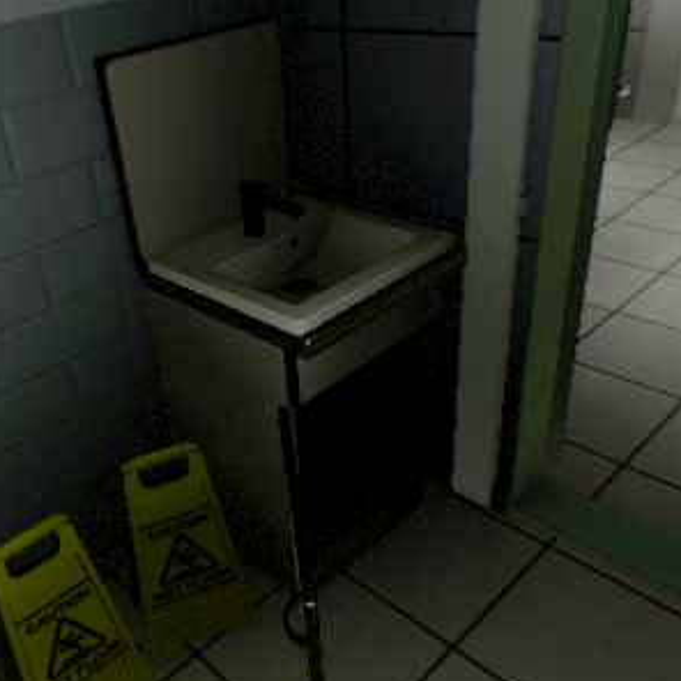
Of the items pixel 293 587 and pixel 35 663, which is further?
pixel 293 587

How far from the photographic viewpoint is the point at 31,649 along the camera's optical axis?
63.8 inches

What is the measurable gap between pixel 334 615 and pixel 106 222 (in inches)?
50.6

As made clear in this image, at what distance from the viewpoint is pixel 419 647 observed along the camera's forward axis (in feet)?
6.70

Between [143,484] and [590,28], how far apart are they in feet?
5.06

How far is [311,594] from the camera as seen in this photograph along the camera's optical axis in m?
1.29

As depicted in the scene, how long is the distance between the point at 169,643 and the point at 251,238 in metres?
1.15

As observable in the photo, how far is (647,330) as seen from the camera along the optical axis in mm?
3453

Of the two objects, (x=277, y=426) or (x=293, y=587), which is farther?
(x=293, y=587)

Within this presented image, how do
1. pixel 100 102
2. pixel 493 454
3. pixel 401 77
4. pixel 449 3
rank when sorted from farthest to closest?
pixel 493 454 → pixel 401 77 → pixel 449 3 → pixel 100 102

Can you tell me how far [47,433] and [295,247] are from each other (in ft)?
2.85

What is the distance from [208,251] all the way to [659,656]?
1595 millimetres

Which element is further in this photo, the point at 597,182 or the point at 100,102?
the point at 597,182

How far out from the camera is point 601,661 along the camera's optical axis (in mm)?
2012

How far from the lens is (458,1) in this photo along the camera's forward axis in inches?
73.7

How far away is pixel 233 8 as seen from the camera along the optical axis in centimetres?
198

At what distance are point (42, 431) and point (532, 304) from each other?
138 cm

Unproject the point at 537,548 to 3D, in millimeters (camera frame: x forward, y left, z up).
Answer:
(2352, -588, -646)

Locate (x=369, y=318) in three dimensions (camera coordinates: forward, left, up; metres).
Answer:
(1.77, -0.06, 0.05)

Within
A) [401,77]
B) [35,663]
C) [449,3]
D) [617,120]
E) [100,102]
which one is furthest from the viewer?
[617,120]

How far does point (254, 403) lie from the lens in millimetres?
1872

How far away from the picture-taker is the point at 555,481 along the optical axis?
101 inches

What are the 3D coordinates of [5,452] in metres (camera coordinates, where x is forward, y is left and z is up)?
(1.85, 0.90, -0.30)
